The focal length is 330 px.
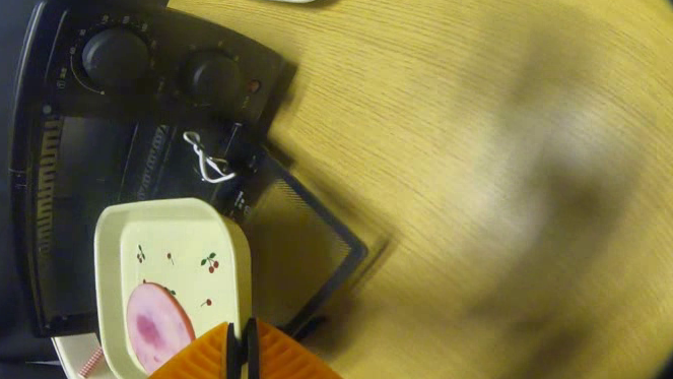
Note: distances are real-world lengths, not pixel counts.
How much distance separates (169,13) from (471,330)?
26.3cm

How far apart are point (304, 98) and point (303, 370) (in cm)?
20.1

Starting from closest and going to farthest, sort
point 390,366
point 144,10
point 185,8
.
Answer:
point 144,10, point 390,366, point 185,8

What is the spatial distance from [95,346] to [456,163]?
1.483ft

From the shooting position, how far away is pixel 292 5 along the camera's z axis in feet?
0.764

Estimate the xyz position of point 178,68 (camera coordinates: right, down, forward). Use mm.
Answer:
(-87, -81, 161)

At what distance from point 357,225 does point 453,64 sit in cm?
12.8

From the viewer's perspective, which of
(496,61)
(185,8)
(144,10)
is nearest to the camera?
(144,10)

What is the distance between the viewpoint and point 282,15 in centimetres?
23.9

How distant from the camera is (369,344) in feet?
0.659

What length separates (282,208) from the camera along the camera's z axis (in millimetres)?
198

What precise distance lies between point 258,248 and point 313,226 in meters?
0.057

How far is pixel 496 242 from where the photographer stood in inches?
6.34

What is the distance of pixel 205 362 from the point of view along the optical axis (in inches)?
3.80

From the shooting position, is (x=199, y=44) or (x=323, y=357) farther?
(x=323, y=357)

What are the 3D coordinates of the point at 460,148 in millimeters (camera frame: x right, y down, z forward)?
(71, -25, 173)

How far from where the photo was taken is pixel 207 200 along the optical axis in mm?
212

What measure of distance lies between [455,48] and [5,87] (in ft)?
1.599

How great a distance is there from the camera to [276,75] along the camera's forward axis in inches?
8.63

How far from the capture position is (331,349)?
8.61 inches

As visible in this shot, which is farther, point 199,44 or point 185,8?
point 185,8

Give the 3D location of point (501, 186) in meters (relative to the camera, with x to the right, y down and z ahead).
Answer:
(0.091, -0.002, 0.160)
